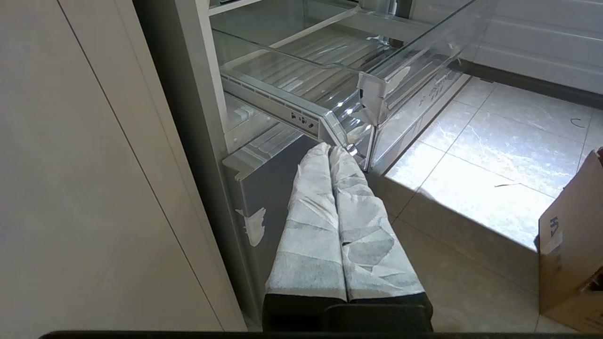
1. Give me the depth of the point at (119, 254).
roughly 46.5 centimeters
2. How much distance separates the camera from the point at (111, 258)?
roughly 45.7 centimeters
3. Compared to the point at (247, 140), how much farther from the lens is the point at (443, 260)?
roughly 70.3 centimeters
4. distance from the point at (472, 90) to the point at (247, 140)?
roughly 218.0 centimeters
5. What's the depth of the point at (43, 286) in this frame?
roughly 39.4 centimeters
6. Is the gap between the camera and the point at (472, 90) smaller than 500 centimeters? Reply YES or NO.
YES
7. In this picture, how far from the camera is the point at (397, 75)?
roughly 33.1 centimeters
